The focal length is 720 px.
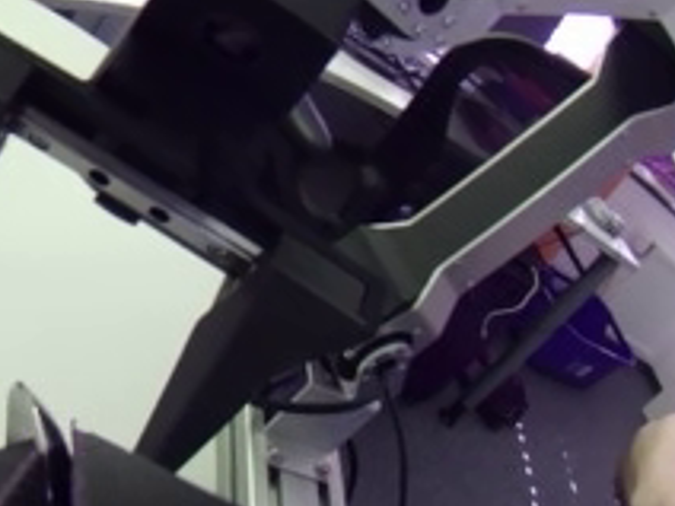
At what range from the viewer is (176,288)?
0.584m

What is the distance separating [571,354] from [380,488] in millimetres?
1307

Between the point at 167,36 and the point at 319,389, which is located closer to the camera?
the point at 167,36

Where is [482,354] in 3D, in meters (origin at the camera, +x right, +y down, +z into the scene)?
(0.476, 0.315, 2.280)

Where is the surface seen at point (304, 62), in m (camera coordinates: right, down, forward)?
(-0.006, -0.045, 0.167)

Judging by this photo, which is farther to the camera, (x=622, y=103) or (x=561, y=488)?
(x=561, y=488)

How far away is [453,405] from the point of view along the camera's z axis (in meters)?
2.151

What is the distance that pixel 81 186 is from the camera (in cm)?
60.2

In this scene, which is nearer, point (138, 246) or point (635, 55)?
point (635, 55)

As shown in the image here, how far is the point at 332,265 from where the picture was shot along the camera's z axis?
20.7cm

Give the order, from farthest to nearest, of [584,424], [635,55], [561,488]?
1. [584,424]
2. [561,488]
3. [635,55]

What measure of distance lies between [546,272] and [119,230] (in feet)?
5.138

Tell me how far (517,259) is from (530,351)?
0.385m

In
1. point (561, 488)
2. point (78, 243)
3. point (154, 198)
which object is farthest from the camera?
point (561, 488)

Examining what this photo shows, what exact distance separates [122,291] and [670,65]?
423 mm

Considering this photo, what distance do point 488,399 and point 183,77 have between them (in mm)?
2220

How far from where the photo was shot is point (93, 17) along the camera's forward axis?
3.251ft

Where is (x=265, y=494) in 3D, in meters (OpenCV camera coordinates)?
(-0.039, 0.149, 0.430)

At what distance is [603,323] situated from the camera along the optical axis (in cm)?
289.3

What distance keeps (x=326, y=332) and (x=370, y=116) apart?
1.267 metres

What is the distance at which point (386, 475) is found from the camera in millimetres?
1760

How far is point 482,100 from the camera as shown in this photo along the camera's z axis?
201.1 cm

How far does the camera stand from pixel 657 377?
3.684 m
